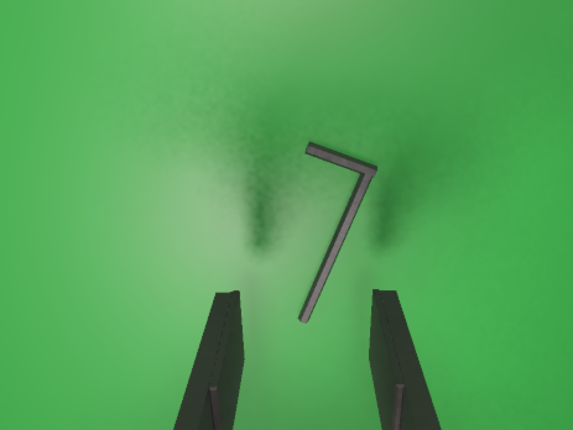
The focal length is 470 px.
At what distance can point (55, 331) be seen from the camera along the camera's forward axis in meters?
0.154

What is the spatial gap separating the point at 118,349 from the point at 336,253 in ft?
0.254

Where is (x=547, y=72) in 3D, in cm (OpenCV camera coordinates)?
(6.9, -3.8, 12.1)

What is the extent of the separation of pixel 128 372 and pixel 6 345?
0.038 meters

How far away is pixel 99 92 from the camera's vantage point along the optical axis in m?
0.126

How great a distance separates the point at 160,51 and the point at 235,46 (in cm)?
1.9

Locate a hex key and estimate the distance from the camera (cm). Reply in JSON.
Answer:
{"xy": [344, 221], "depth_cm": 13.5}

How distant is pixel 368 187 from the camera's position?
132 mm

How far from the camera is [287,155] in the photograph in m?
0.131

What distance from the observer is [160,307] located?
5.90 inches

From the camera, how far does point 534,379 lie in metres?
0.159

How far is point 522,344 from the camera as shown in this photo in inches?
6.05

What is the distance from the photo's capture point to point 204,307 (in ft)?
0.491

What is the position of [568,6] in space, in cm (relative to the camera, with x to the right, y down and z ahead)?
(7.1, -5.2, 11.5)
